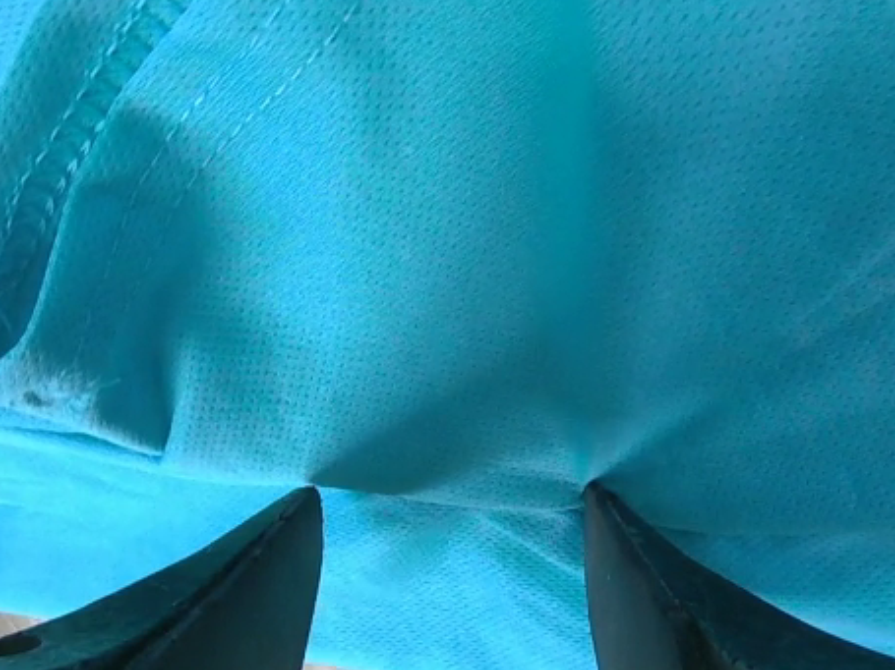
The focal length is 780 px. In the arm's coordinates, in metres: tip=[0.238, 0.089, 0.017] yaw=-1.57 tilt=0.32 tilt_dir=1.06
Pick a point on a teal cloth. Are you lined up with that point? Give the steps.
Teal cloth: at (443, 232)
Going straight down, the gripper lands at: (454, 496)
Error right in the picture ~ -0.002 m
Error up in the picture ~ 0.055 m
Picture right, in the arm's axes = (cos(yaw), sin(yaw)) = (cos(-1.57), sin(-1.57)) = (0.001, -1.000)
Picture up, in the arm's axes = (-sin(yaw), cos(yaw)) = (1.000, 0.001)
Move = error right * picture right + error up * picture up = -0.002 * (0.001, -1.000) + 0.055 * (1.000, 0.001) = (0.055, 0.002) m
Target = tip + move = (0.238, 0.089) + (0.055, 0.002) = (0.293, 0.091) m
Length of the move = sqrt(0.055**2 + 0.002**2) = 0.055 m
Lined up (within 0.02 m)? 0.055 >= 0.02, so no
